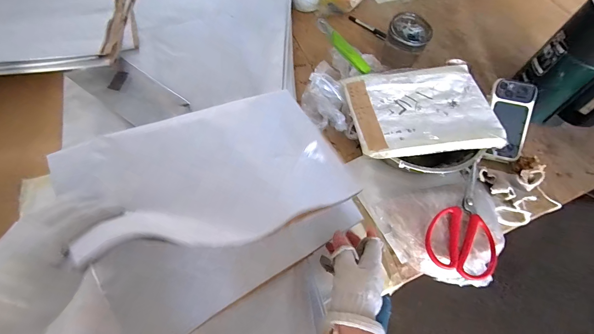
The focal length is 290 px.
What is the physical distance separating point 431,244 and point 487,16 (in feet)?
2.151

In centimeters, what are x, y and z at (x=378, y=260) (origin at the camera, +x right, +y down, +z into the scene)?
(10.9, 12.5, 38.6)

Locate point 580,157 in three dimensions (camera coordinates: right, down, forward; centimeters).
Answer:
(54.0, -1.8, 54.6)

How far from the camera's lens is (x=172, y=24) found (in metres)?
0.630

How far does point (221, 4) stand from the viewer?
65.6 centimetres

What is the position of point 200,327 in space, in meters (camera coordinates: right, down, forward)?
(-0.125, 0.207, 0.370)

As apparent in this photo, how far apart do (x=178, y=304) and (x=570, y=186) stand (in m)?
0.677

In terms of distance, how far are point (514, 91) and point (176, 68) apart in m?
0.640

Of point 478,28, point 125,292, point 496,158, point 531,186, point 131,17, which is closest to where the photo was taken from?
point 125,292

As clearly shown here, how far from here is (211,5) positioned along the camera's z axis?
65.1 centimetres

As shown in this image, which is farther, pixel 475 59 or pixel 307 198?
pixel 475 59

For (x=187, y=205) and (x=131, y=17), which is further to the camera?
(x=131, y=17)

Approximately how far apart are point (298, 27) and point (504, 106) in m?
0.465

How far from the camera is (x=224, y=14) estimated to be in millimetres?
646

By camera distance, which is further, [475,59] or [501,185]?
[475,59]

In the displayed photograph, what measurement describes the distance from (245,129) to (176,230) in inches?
6.69

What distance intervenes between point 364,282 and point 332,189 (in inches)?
4.97

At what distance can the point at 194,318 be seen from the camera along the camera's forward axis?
371mm

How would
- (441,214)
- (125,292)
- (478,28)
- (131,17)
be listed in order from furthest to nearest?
(478,28)
(131,17)
(441,214)
(125,292)

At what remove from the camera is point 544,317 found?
1026mm

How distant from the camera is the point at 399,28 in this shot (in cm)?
55.2

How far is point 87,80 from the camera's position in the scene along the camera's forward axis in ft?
1.865

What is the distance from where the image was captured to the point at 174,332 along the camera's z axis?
14.16 inches
